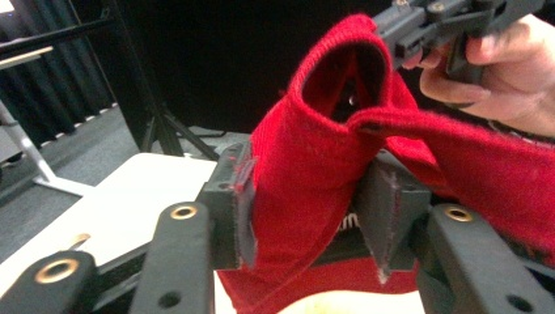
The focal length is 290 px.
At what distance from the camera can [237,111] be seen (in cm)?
144.3

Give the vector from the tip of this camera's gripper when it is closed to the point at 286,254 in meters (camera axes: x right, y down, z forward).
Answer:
(-0.006, 0.033, 0.004)

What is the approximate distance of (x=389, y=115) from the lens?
3.19 inches

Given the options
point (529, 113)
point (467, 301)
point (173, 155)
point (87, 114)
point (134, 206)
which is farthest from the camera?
point (87, 114)

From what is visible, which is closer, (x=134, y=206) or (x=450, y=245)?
(x=450, y=245)

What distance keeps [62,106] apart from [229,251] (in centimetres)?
255.3

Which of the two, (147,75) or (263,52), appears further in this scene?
(147,75)

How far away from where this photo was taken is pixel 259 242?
11.6 centimetres

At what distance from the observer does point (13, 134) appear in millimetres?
1414

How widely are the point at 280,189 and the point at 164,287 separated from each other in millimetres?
59

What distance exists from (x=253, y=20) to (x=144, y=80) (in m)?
0.650

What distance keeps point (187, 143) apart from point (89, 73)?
105.3 centimetres

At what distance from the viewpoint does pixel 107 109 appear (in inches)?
95.71

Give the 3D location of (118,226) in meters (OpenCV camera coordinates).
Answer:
(-0.267, 0.116, 0.473)

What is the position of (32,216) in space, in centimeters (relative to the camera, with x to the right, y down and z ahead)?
(-124.0, 29.8, 142.4)

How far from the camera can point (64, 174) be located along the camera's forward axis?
1.701m

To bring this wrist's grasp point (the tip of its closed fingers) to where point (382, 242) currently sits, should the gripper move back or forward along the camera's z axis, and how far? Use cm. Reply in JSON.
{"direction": "back", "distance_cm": 3.5}

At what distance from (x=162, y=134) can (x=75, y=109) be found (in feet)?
3.610

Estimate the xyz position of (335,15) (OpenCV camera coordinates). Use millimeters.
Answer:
(207, -508, 1008)

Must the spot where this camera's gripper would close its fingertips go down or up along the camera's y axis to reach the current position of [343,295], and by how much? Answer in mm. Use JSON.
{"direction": "down", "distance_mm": 161}

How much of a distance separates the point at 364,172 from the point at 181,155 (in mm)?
1752

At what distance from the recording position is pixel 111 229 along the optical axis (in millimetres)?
471

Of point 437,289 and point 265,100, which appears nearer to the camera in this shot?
point 437,289

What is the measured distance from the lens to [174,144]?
1662 mm

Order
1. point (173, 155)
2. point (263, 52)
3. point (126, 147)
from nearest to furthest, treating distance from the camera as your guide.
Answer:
point (263, 52) → point (173, 155) → point (126, 147)

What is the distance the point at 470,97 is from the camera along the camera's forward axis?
0.209m

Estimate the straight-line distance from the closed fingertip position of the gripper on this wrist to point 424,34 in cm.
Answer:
10.2
